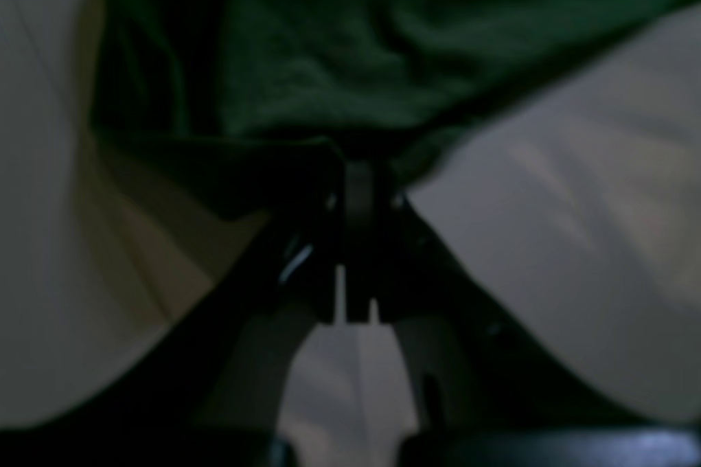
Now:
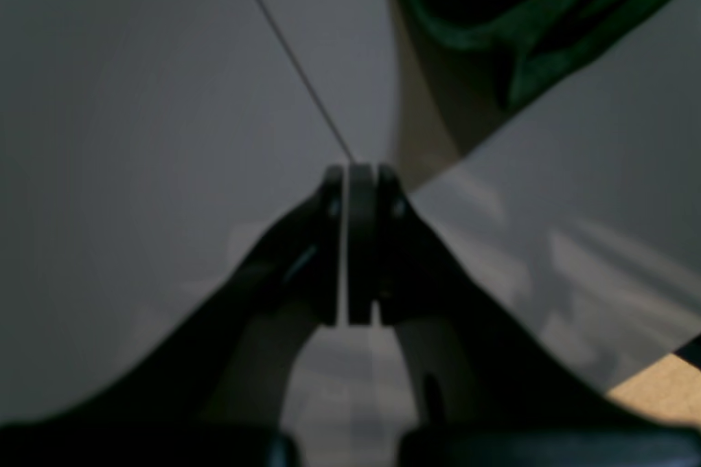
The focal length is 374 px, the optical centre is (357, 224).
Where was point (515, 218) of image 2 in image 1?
[383, 419]
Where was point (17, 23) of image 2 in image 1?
out of view
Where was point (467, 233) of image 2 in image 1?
[327, 436]
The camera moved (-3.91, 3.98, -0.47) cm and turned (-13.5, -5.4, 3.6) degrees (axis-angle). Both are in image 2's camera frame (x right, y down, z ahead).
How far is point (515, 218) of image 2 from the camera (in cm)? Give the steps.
In image 1: (383, 419)
Lens distortion: small
Without the rotation = (383, 419) rotated by (13.5, 5.4, -3.6) degrees = (424, 316)
Disparity in y = 316 − 218 = 98 px
Pixels from centre = 316 − 224 = 92 px
Depth = (focal length × move down − pixels from centre × move ahead) ÷ disparity = (374 × 3.98 − 92 × (-0.47)) ÷ 98 = (1488.52 − (-43.24)) ÷ 98 = 1531.76 ÷ 98 = 15.6 cm
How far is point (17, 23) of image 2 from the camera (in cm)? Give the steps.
In image 1: out of view, so can't triangulate
Depth ≈ 12.7 cm
